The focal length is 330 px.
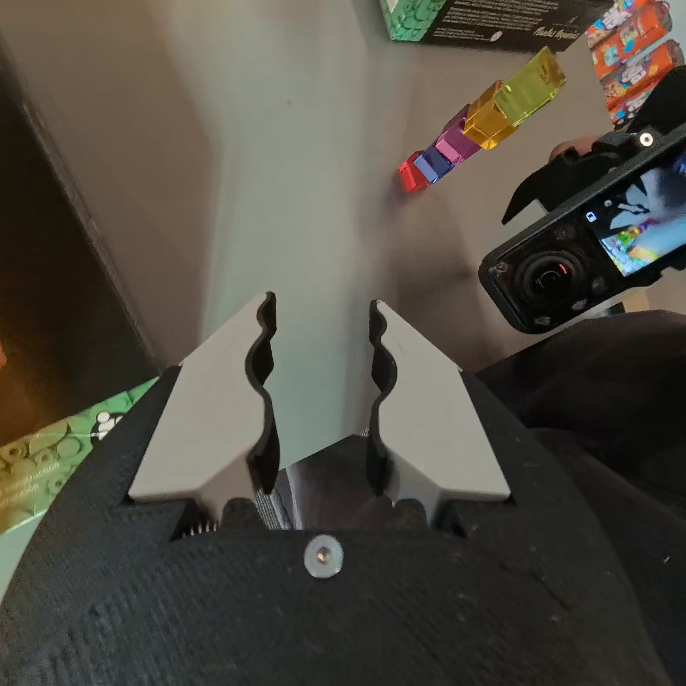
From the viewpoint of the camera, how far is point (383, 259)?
280 millimetres

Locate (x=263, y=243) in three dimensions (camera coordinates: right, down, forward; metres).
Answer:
(-0.060, -0.074, 0.237)

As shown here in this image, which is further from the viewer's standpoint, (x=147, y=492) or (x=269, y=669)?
(x=147, y=492)

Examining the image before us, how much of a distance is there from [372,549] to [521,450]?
41 millimetres

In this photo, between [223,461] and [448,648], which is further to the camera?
[223,461]

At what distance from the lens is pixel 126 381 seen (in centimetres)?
14.6

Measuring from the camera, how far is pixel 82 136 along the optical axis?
19.3 cm

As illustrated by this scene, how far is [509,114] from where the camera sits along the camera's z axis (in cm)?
20.8

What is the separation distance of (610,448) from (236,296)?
27.1cm

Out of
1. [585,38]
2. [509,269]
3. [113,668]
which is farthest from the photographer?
[585,38]

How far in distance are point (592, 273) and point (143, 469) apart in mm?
169

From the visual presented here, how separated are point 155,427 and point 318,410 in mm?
175

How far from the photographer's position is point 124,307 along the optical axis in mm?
149

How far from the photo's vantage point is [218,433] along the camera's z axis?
0.074 meters

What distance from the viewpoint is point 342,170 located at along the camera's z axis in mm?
270

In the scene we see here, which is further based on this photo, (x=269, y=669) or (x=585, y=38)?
(x=585, y=38)

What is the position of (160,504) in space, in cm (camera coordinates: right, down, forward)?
(-3.4, 3.0, 6.1)

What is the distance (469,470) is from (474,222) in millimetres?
315

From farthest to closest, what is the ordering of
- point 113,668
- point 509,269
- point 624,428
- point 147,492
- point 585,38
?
point 585,38 → point 624,428 → point 509,269 → point 147,492 → point 113,668

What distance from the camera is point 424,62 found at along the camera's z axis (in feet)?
1.039

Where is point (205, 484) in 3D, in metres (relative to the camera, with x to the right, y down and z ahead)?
(-0.027, 0.027, 0.063)

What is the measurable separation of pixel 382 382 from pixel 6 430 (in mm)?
152

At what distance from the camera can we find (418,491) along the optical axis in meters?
0.068
